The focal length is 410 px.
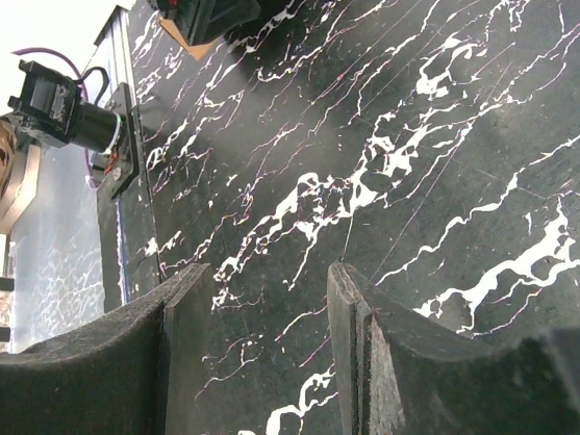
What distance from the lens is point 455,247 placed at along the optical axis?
0.751 ft

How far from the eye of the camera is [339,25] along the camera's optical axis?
1.109ft

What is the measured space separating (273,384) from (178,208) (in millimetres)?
225

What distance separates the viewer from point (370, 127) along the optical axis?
0.954 feet

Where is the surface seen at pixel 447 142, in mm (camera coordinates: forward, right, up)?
(248, 95, 46)

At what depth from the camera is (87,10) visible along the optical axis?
0.743 m

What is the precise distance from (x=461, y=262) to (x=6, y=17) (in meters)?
0.858

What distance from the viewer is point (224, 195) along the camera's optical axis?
1.280ft

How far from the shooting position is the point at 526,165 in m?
0.214

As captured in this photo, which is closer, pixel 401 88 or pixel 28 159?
pixel 401 88

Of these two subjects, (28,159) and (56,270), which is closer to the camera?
(56,270)

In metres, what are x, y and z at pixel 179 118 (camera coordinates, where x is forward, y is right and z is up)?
(0.491, -0.132, 0.119)

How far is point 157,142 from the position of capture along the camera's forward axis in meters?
0.516

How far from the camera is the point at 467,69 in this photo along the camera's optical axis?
25.1 cm

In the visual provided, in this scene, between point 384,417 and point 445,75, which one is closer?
point 384,417

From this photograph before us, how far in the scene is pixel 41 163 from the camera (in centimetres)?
88.2

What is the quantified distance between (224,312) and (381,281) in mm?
153

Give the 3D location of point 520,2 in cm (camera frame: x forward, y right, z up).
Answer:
(23.9, 13.4, 12.5)

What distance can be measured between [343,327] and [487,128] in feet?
0.577

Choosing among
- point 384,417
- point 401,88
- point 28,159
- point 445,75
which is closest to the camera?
point 384,417

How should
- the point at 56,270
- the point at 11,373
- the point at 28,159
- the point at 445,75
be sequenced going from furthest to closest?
the point at 28,159 → the point at 56,270 → the point at 445,75 → the point at 11,373

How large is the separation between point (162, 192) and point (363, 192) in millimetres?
276

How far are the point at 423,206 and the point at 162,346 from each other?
19.2 centimetres
